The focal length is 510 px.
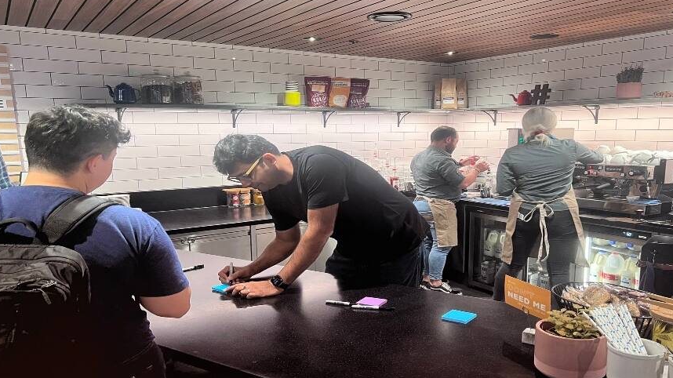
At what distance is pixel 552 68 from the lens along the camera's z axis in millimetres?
5275

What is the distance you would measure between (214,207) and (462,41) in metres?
2.80

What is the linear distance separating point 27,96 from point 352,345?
11.8 feet

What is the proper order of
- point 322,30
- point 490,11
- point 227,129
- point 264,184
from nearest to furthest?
point 264,184, point 490,11, point 322,30, point 227,129

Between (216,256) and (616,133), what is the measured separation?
4.01 meters

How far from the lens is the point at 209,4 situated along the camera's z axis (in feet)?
10.4

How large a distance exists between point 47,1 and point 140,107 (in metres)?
1.15

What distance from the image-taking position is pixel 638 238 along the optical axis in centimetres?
371

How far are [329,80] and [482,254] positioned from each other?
7.61ft

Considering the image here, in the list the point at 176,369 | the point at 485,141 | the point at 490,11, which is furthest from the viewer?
the point at 485,141

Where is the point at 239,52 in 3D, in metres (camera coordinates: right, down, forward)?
(-0.92, -1.29, 4.85)

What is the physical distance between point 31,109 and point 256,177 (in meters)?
2.72

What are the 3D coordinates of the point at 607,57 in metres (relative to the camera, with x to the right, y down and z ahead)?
(2.55, -1.24, 4.82)

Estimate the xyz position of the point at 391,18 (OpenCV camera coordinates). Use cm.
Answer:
(39, -121, 362)

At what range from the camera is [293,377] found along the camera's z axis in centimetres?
136

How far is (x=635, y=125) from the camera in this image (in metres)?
4.70

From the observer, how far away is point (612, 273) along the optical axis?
4097 millimetres

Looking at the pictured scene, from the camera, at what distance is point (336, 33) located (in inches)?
168

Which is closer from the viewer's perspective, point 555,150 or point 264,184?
point 264,184

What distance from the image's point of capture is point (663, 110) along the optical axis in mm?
4505

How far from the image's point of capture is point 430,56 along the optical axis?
5.74 meters

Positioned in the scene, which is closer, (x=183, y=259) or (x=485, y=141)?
(x=183, y=259)

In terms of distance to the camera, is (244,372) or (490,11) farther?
(490,11)
